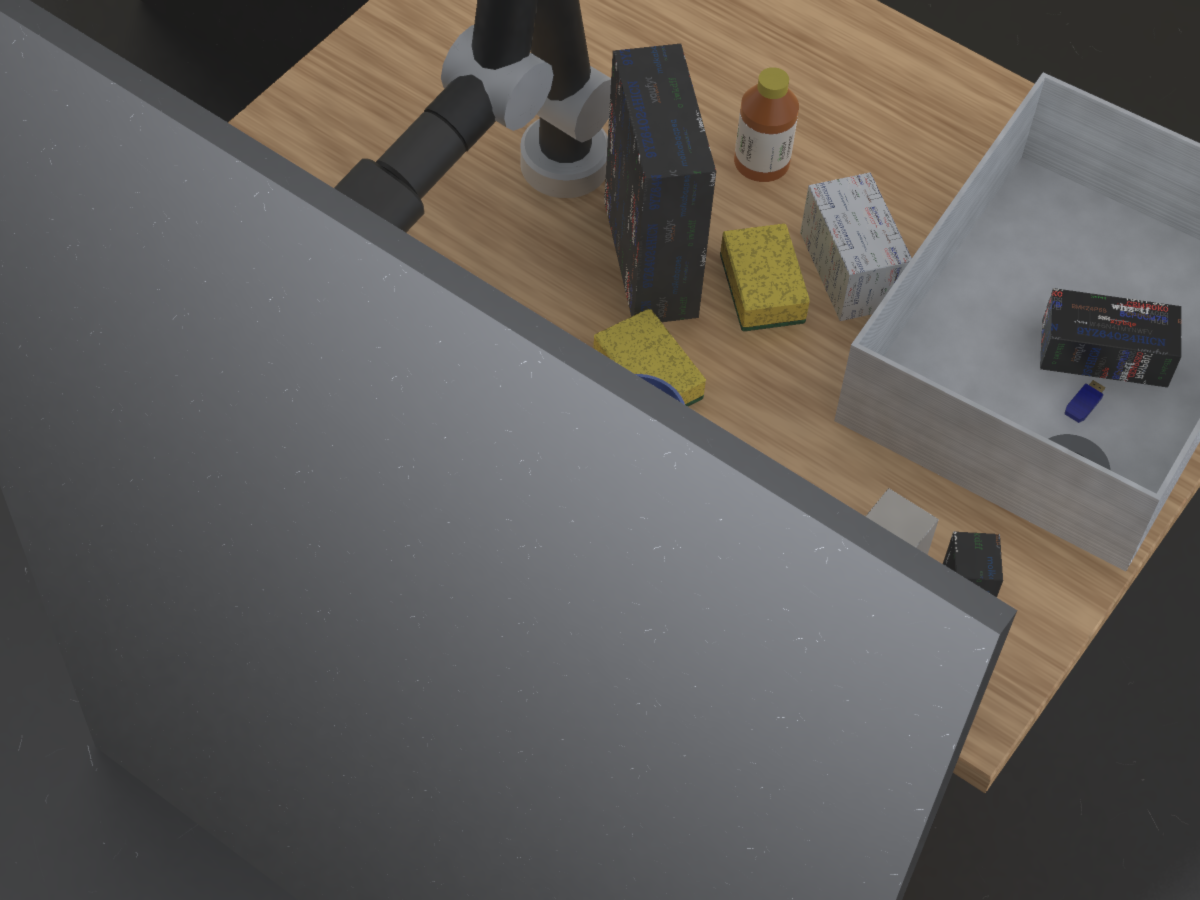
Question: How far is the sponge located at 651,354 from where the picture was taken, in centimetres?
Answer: 201 cm

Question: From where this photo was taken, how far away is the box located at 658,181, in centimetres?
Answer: 189 cm

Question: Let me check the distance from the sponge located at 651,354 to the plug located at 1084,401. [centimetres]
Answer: 41 cm

